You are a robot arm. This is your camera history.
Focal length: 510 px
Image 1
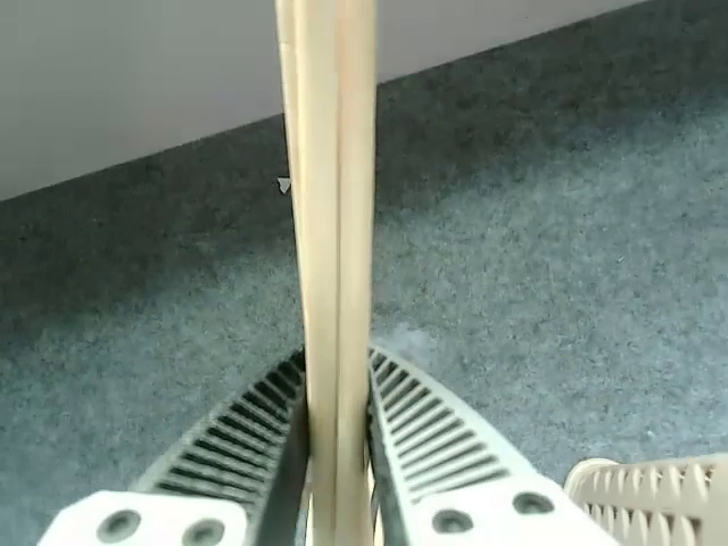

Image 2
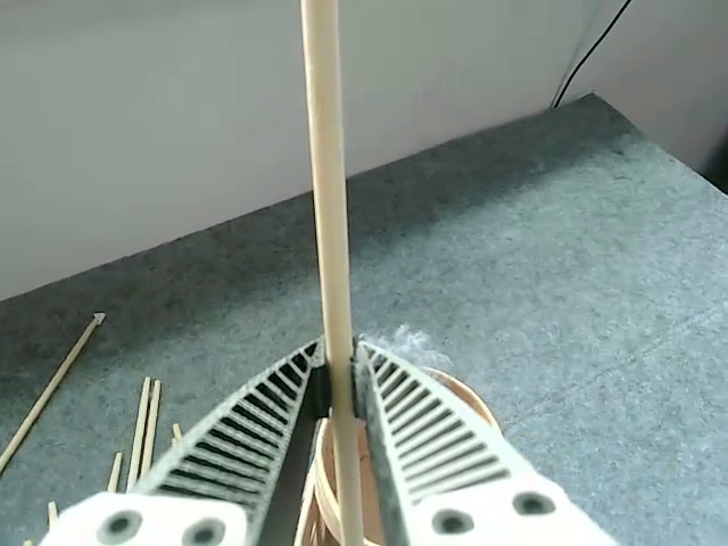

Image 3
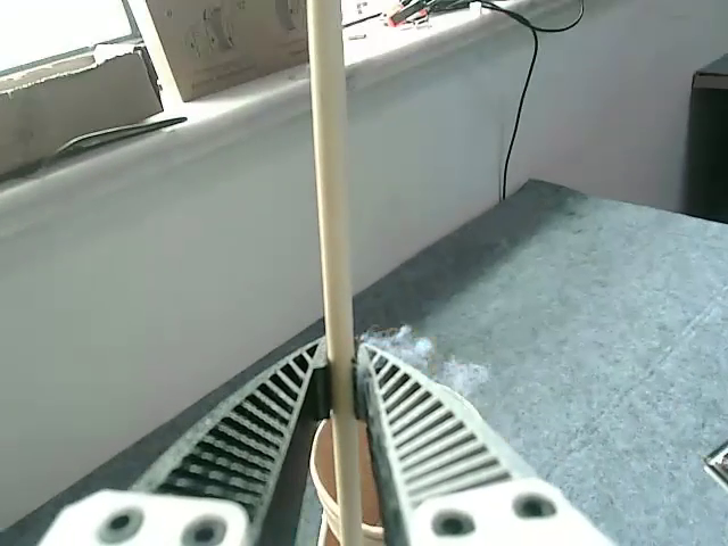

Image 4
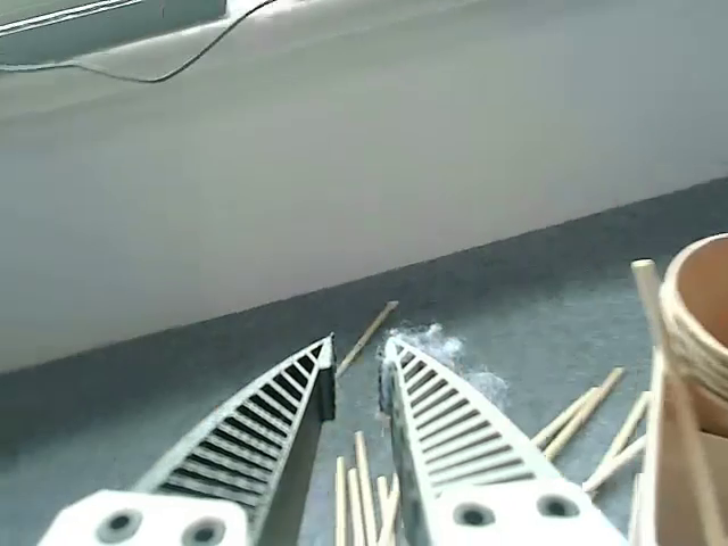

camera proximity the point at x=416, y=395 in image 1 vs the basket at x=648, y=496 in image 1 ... the point at x=416, y=395 in image 1
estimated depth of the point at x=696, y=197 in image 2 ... 0.573 metres
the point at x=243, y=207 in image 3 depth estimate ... 0.486 metres
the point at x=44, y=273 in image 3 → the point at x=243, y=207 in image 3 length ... 0.171 metres
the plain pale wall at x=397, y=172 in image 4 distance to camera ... 0.473 metres
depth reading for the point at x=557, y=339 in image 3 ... 0.494 metres
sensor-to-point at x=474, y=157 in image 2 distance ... 0.591 metres
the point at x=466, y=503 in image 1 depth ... 0.077 metres
